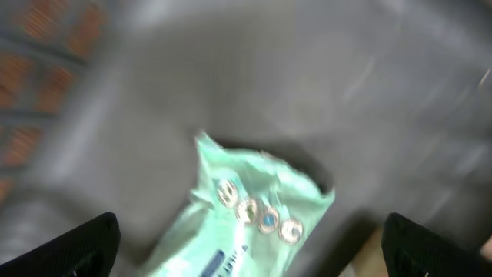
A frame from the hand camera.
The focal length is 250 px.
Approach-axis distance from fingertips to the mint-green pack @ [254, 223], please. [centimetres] About 2.9 centimetres.
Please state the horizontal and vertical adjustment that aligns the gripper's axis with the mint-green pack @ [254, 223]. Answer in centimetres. Right: 0.4 centimetres, down: 2.7 centimetres.
